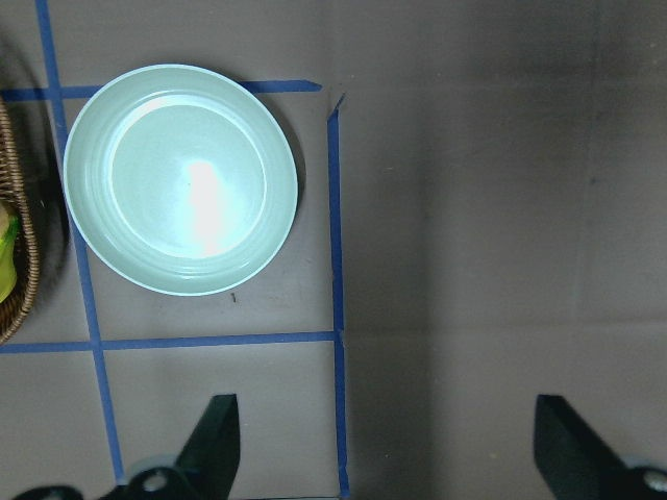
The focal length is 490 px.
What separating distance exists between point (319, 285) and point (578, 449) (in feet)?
1.223

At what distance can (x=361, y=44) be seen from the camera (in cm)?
42.0

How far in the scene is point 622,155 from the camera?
1.505ft

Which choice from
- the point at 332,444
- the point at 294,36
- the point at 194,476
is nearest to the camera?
the point at 194,476

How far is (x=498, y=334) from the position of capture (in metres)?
0.505

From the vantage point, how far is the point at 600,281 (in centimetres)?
49.4

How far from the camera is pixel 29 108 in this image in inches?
16.59

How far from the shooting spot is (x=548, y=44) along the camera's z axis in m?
0.427

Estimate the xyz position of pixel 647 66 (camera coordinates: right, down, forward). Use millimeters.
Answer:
(275, -166, 437)

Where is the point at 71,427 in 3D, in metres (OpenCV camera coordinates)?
(-0.286, 0.188, 0.511)

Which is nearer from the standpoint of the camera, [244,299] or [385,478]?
[244,299]

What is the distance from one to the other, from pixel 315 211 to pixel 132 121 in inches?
7.04

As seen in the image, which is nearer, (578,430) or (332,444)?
(578,430)

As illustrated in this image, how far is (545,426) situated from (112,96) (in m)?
0.415

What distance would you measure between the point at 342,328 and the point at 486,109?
9.87 inches

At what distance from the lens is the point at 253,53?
1.371ft

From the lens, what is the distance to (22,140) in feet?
1.405

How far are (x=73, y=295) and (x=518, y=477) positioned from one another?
1.702ft

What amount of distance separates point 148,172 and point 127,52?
0.334 ft

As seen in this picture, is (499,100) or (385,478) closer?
(499,100)

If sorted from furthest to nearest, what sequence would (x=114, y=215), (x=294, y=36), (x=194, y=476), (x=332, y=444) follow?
(x=332, y=444) > (x=114, y=215) > (x=294, y=36) > (x=194, y=476)

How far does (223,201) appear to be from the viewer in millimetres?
451

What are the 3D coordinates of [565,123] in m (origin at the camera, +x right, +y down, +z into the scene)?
(0.205, -0.117, 0.448)
